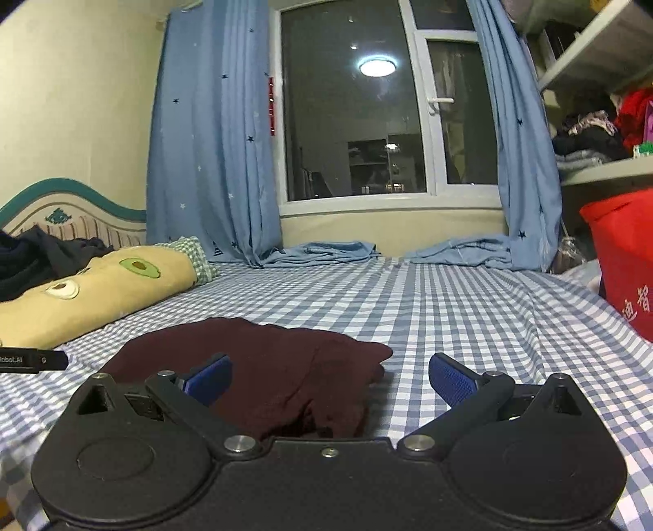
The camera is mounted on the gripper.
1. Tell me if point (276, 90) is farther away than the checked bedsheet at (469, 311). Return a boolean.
True
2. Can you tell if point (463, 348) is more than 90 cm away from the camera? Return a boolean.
False
